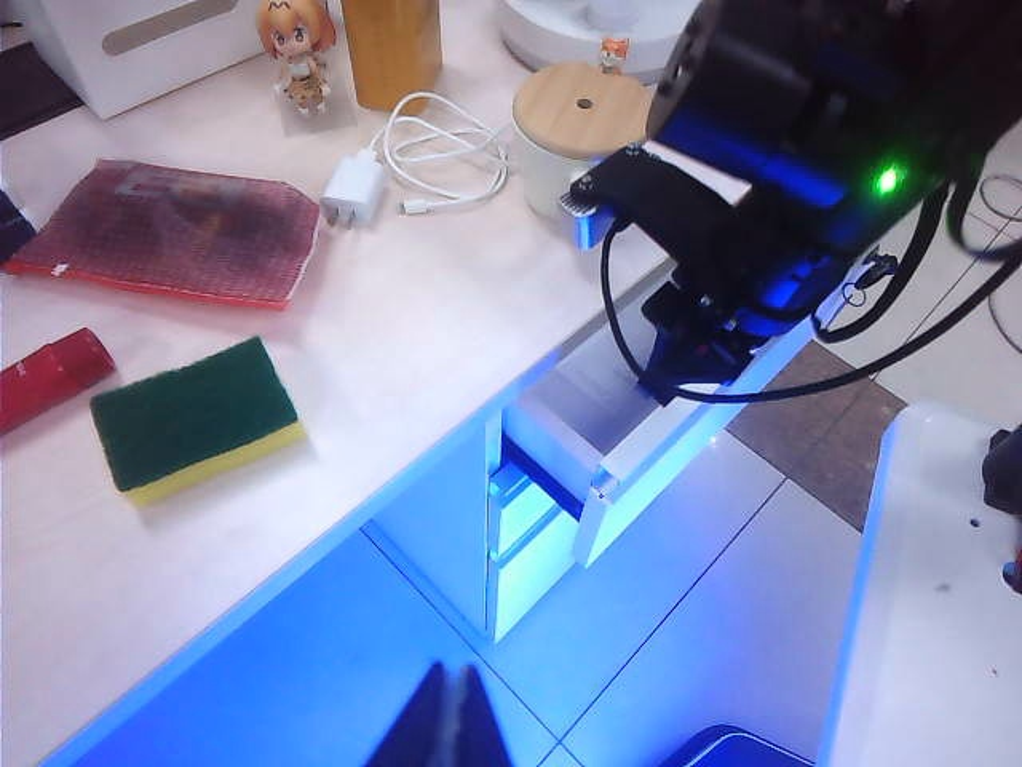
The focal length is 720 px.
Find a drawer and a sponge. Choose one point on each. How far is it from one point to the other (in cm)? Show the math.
Drawer: pixel (604, 475), depth ≈ 49.5 cm
Sponge: pixel (179, 427), depth ≈ 42.0 cm
Gap in the image plane ≈ 25.6 cm
Depth gap = 49.5 - 42.0 = 7.5 cm
Straight-line distance = sqrt(gap in the image plane^2 + depth gap^2) = sqrt(25.6^2 + 7.5^2) = 26.7 cm
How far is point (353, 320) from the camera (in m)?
0.508
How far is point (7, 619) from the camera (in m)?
0.385
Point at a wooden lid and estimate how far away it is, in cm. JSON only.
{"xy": [577, 111], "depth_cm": 52.0}
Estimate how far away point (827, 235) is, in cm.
29.8
